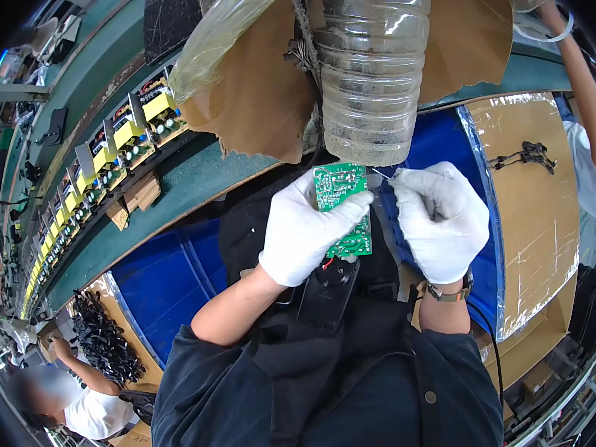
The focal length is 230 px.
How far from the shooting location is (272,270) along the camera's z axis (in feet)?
0.685

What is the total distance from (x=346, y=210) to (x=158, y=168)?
27.1cm

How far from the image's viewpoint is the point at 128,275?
427 millimetres

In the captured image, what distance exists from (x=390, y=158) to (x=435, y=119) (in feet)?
1.054

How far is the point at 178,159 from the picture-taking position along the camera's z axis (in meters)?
0.279

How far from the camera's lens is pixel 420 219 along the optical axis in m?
0.155

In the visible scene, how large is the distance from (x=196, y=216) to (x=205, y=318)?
63.8 centimetres

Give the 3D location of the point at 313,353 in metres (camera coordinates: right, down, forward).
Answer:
(0.016, 0.138, 0.214)

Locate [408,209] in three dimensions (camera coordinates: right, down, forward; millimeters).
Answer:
(84, -11, 160)

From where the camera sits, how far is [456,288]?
0.666 ft

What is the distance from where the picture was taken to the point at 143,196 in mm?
272

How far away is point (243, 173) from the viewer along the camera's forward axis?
27.4cm

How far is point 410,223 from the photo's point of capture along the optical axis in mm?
159

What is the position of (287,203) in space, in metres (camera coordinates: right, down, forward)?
(-0.010, -0.018, 0.205)

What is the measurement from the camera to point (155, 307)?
0.456m
